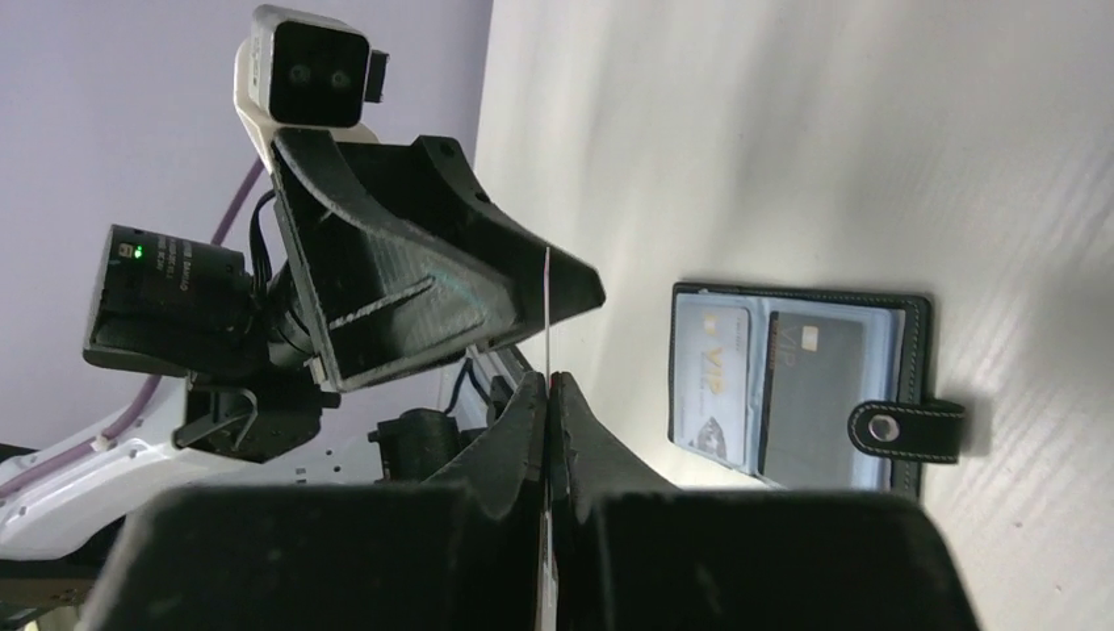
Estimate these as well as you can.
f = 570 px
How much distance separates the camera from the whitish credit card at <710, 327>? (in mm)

Close to 323 millimeters.

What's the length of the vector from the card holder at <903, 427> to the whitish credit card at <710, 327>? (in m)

It comes to 0.126 meters.

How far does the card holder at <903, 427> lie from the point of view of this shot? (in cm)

The camera is 20.9 centimeters from the card holder at <903, 427>.

